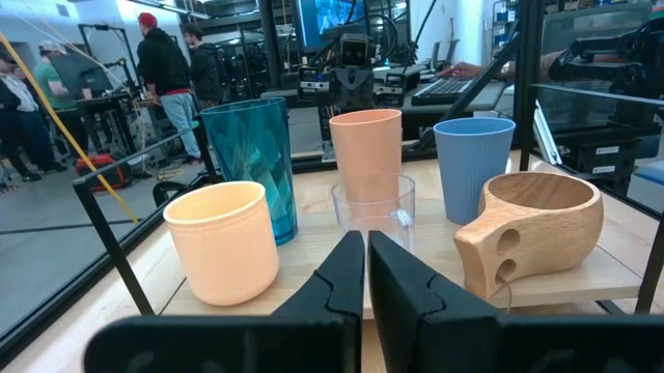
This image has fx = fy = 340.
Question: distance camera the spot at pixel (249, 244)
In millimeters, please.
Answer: around 280 mm

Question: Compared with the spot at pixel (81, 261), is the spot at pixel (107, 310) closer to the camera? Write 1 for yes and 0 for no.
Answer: 1

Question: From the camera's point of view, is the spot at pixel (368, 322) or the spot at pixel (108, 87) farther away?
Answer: the spot at pixel (108, 87)

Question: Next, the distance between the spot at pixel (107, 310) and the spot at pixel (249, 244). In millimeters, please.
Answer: around 248 mm

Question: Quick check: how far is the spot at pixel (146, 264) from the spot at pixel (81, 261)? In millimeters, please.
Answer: around 2631 mm

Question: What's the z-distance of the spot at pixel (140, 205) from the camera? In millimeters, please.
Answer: around 3431 mm

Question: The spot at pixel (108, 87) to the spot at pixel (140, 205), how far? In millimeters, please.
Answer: around 1944 mm

